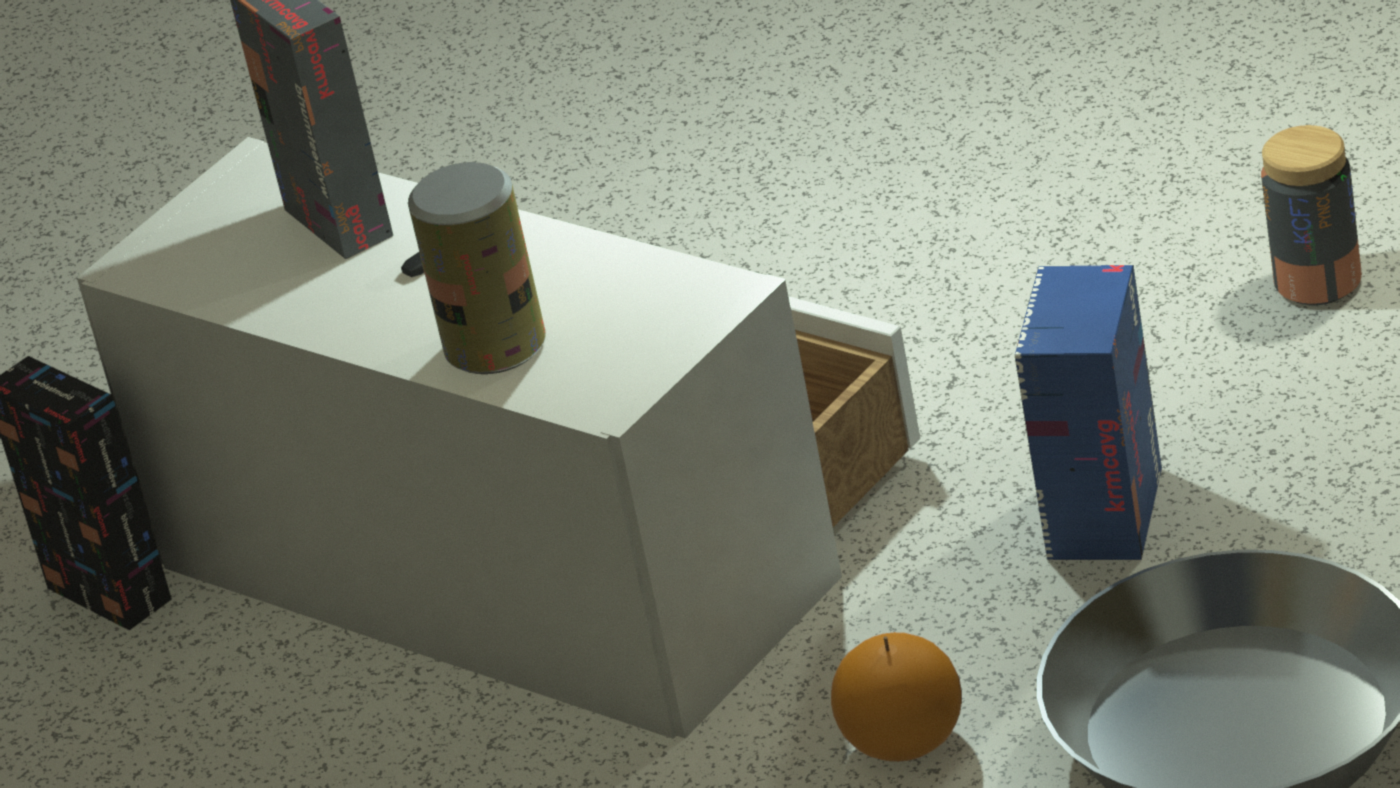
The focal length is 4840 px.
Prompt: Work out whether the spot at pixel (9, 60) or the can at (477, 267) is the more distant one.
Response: spot at pixel (9, 60)

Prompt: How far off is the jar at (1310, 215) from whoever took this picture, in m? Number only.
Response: 3.32

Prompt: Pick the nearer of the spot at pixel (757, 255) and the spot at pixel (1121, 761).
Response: spot at pixel (1121, 761)

